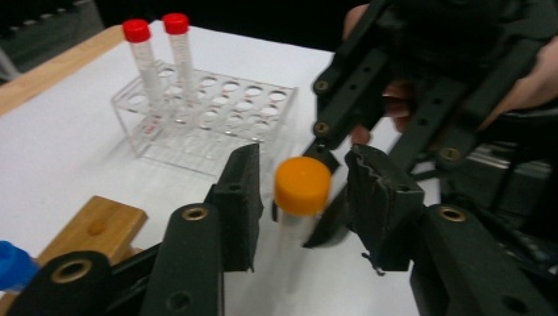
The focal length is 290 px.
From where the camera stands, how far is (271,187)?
0.277m

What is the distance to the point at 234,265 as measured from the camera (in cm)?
7.9

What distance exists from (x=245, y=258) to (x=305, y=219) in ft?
0.114

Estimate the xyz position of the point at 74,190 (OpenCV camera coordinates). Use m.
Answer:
(-0.197, 0.031, 0.273)

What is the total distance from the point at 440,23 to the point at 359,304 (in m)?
0.190

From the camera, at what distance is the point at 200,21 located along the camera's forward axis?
1.123 metres

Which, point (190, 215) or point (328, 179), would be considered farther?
point (328, 179)

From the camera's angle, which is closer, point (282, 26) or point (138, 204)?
point (138, 204)

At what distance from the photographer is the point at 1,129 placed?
1.068 ft

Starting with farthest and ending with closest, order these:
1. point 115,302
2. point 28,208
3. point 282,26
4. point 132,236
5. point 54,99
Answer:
1. point 282,26
2. point 54,99
3. point 28,208
4. point 132,236
5. point 115,302

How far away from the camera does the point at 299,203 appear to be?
9.9 cm

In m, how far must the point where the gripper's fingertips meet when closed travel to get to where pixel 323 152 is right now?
0.026

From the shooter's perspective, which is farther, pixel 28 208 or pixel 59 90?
pixel 59 90

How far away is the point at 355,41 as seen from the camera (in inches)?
5.45

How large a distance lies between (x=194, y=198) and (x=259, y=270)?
0.312ft

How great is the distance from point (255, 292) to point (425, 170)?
0.158m

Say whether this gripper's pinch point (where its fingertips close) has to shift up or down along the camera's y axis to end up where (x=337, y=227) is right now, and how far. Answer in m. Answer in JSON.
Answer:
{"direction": "down", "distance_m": 0.021}

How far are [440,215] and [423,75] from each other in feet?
0.295

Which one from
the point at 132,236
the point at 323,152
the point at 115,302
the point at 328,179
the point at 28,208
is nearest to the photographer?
the point at 115,302

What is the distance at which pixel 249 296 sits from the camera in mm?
214

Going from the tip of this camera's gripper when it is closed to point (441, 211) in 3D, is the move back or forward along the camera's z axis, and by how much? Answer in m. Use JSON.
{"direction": "back", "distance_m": 0.044}

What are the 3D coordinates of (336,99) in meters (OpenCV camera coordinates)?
(0.027, -0.028, 0.137)

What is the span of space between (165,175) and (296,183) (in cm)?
22.5

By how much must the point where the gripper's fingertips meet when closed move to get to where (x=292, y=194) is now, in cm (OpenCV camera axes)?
(-0.5, 0.5, -1.5)

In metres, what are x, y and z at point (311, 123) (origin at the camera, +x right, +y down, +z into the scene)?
(0.040, -0.043, 0.353)

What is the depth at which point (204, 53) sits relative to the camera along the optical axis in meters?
0.458

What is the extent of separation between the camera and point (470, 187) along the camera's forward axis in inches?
42.08
